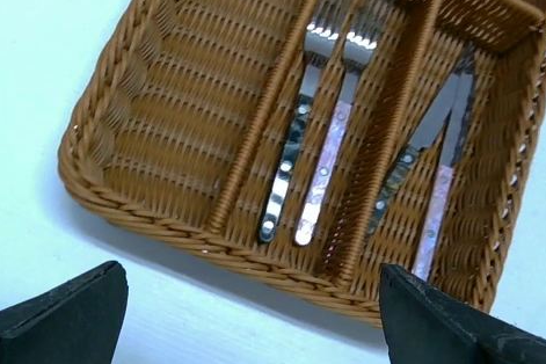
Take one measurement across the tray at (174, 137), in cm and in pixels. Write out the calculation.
Real size: about 30.1 cm
Edge pixels: (112, 37), (534, 146)
Apparent size = sqrt((534 - 112)^2 + (146 - 37)^2) = 436 px
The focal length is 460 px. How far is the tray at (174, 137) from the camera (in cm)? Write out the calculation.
Distance from the camera = focal length * real size / apparent size = 460 * 30.1 / 436 = 31.8 cm
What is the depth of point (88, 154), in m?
0.274
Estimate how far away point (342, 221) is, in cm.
32.6
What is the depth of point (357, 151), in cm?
35.7
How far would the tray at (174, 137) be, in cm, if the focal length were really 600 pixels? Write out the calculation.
Distance from the camera = focal length * real size / apparent size = 600 * 30.1 / 436 = 41.4 cm
